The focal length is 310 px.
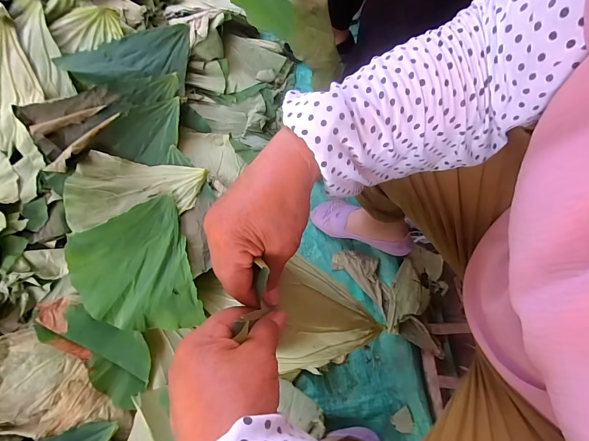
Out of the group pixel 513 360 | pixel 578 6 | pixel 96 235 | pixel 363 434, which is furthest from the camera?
pixel 96 235

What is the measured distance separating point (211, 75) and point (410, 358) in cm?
92.0

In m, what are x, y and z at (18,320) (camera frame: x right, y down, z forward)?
(-0.558, 0.202, 0.627)

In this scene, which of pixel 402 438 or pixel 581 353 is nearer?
pixel 581 353

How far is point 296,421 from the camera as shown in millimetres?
585

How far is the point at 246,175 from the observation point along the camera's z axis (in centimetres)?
24.8

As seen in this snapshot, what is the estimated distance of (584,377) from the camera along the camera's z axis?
196 mm

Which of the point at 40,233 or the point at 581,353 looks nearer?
the point at 581,353

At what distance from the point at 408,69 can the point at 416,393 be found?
2.056 feet

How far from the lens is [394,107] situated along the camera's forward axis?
0.826ft

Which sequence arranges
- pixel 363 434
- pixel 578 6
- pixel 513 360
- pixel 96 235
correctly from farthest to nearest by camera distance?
pixel 96 235 > pixel 363 434 > pixel 513 360 > pixel 578 6

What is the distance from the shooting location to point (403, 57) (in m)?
0.258

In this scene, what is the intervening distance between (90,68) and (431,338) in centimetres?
99.0

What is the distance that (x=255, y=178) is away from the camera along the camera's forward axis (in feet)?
0.782

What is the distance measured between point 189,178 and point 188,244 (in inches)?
6.59

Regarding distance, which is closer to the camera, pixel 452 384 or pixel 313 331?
pixel 313 331

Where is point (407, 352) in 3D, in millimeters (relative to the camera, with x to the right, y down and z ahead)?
(238, 278, 655)

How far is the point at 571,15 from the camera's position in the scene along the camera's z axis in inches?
7.93

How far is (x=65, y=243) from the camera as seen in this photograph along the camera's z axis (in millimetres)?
646

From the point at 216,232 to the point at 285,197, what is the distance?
58 mm

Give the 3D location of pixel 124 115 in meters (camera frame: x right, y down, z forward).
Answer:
(-0.405, -0.252, 0.743)

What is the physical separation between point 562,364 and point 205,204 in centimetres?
68.5

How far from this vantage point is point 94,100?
74.1 centimetres
